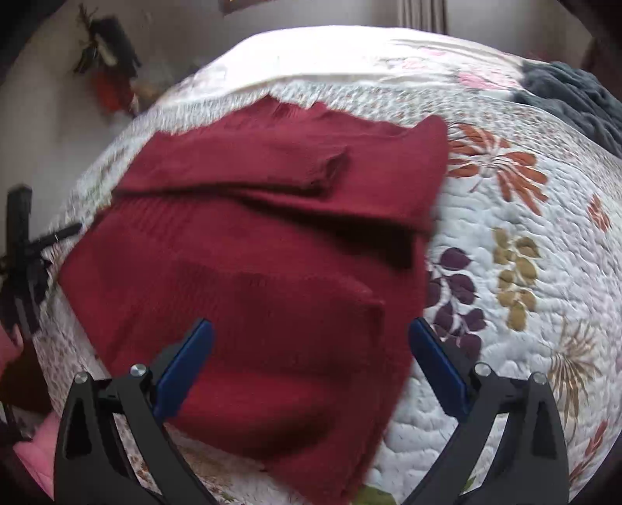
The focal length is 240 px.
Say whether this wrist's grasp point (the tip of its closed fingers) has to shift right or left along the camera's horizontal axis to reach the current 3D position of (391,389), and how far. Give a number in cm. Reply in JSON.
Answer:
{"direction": "right", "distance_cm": 4.5}

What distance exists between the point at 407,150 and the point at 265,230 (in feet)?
0.56

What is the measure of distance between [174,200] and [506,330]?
369 millimetres

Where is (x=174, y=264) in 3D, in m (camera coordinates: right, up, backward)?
(-0.139, -0.009, -0.211)

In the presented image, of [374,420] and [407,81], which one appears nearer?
[374,420]

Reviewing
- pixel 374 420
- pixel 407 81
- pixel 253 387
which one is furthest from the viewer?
pixel 407 81

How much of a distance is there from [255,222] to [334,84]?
40.6cm

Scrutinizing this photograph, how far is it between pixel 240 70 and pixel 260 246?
0.81 m

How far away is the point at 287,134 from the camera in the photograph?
297mm

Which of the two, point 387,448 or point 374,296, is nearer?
point 387,448

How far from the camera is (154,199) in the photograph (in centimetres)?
27.3

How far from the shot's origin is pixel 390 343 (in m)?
0.14

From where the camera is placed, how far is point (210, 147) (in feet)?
0.97

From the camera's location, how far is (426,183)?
180 millimetres

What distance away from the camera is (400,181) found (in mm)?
198

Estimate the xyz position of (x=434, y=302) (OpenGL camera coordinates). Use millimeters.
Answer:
(81, -31, -142)

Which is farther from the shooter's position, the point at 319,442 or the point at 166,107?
the point at 166,107

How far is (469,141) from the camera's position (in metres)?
0.23

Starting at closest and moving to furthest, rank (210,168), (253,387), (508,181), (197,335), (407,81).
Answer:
(197,335) → (253,387) → (508,181) → (210,168) → (407,81)

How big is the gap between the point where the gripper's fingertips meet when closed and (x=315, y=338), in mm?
37

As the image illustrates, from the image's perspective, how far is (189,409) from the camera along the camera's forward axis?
0.453 ft

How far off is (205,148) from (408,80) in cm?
43.8

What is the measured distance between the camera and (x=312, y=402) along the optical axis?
135mm

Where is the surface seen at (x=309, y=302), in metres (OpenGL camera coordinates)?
(-0.003, -0.034, -0.175)

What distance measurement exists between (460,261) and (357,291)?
8.4 centimetres

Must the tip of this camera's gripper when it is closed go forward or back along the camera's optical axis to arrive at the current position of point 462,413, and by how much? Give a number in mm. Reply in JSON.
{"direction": "back", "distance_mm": 75}

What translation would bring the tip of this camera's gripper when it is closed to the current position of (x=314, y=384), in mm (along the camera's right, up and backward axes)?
(0, -49, -13)
